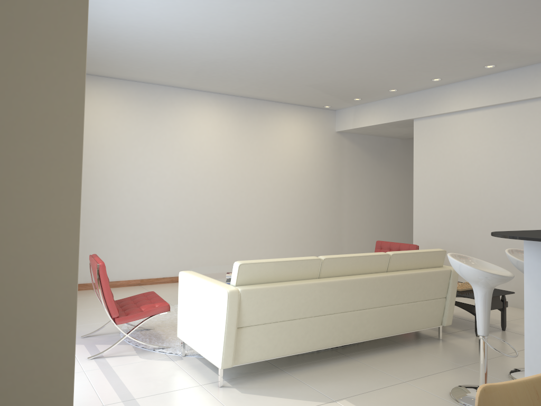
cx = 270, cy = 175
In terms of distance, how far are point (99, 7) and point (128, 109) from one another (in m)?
2.91

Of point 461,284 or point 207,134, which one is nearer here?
point 461,284

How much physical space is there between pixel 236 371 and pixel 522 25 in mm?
4303

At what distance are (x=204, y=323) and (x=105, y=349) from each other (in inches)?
48.5

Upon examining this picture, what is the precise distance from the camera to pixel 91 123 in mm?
6977

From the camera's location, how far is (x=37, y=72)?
1.35 meters

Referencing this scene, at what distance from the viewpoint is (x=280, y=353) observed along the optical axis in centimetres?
368

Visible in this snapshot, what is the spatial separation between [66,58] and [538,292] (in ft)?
9.76

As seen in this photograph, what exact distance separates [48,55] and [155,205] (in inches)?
246

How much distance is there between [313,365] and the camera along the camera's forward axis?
3.95 m

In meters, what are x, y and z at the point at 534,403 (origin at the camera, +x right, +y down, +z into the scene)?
(0.79, 0.68, 1.39)

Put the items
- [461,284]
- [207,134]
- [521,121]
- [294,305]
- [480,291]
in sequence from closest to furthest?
[480,291] → [294,305] → [461,284] → [521,121] → [207,134]

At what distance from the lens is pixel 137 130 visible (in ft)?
24.1

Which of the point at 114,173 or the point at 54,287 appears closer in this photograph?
the point at 54,287

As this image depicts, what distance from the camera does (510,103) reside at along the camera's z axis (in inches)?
252

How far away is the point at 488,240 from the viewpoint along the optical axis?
21.7 ft

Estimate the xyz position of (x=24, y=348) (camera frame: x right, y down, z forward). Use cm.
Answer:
(-69, 48, 131)

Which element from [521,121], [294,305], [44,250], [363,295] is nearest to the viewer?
[44,250]

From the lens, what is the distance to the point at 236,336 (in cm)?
343

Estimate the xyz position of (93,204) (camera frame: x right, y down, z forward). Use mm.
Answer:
(-2637, 438, 6957)

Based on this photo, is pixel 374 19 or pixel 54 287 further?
pixel 374 19

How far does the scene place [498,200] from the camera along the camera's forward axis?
6.51 meters

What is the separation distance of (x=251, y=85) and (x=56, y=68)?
6262 mm
